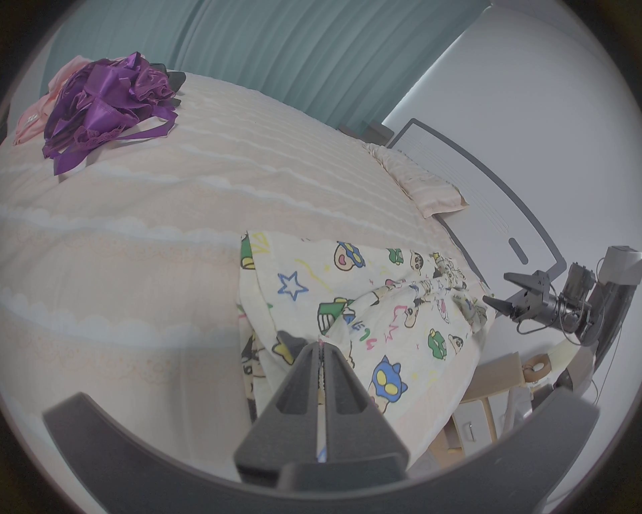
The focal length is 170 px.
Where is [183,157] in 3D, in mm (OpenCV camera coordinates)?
(-164, -119, 155)

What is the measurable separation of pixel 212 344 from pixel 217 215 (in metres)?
0.108

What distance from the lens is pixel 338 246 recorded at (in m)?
0.177

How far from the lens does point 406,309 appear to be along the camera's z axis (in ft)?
0.564

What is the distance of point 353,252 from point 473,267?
0.963 meters

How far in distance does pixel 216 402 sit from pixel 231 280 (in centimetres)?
7.8

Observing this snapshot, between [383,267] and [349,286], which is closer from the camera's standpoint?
[349,286]

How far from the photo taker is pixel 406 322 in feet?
0.564

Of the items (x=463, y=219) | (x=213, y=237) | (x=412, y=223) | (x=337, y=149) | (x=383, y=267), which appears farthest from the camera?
(x=463, y=219)

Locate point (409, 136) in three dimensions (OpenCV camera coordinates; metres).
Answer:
(0.717, -0.975, 1.127)

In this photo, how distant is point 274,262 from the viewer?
12.9 cm

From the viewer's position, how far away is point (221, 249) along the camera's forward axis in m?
0.124

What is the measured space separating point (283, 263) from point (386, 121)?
1.887 metres

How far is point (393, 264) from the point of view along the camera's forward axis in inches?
9.99

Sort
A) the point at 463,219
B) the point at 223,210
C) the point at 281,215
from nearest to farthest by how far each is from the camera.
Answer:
the point at 223,210 → the point at 281,215 → the point at 463,219

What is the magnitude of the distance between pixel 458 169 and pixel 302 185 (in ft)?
3.755

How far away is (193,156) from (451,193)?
43.12 inches

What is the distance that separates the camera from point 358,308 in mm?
136

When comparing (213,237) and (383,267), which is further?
(383,267)

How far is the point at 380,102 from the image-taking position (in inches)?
48.24

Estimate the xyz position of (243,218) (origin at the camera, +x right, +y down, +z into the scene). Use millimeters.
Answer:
(-73, -37, 154)

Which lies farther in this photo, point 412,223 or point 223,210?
point 412,223

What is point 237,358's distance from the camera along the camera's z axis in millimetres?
88
